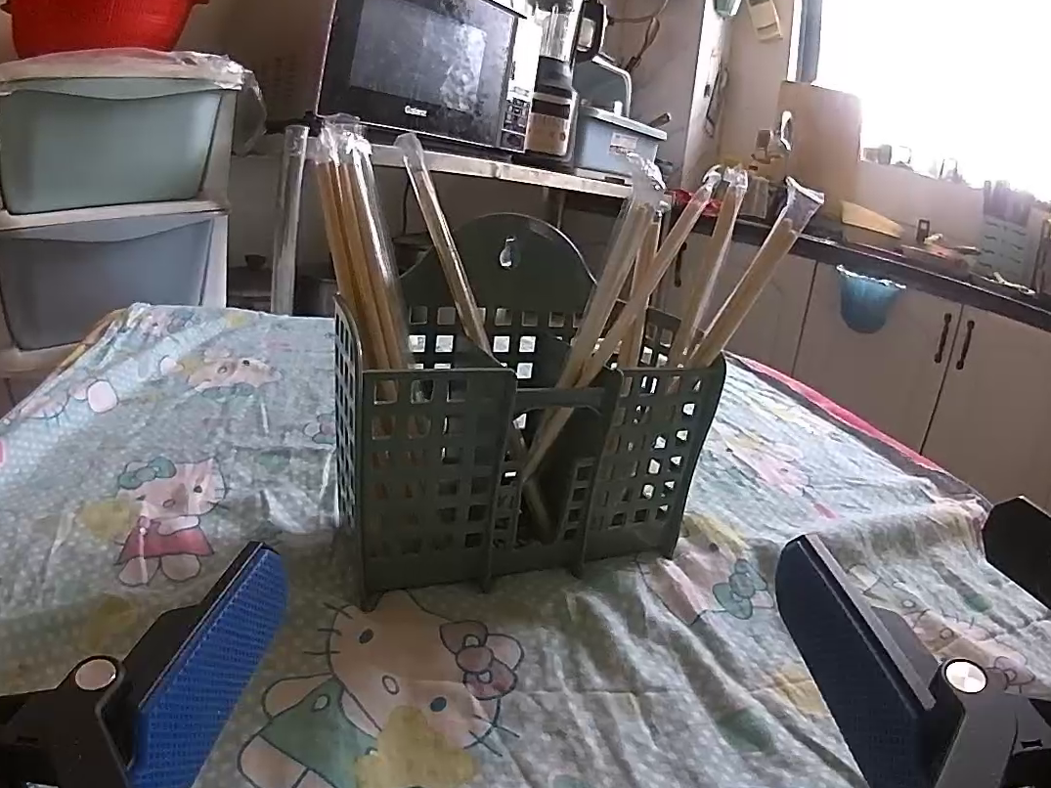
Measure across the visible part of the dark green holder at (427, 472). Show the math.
True size ≈ 17.4 cm
Edges: (511, 214), (543, 568)
Size in pixels = sqrt((543 - 511)^2 + (568 - 214)^2) = 355 px
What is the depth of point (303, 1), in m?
0.69
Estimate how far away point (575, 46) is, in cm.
112.0
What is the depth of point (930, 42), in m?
1.52
